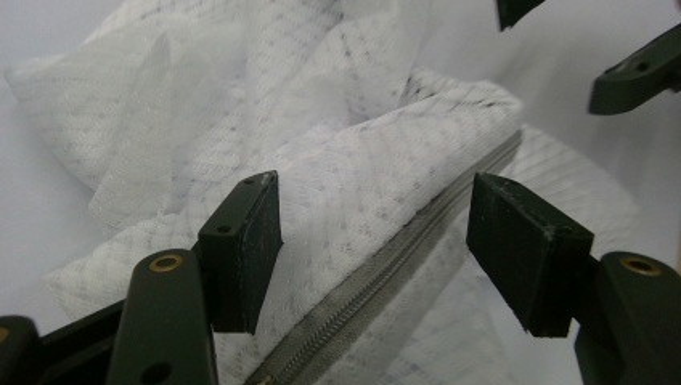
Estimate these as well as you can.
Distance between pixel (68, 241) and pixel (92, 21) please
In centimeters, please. approx 11.9 cm
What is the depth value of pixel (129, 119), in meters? Pixel (129, 119) sits about 0.135 m away.
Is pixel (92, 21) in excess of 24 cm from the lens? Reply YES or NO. NO
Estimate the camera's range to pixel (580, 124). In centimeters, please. Roughly 22.8 cm.
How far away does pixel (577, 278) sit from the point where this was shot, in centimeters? 6.7 cm.
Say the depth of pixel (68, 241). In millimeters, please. Somewhere near 127 mm.
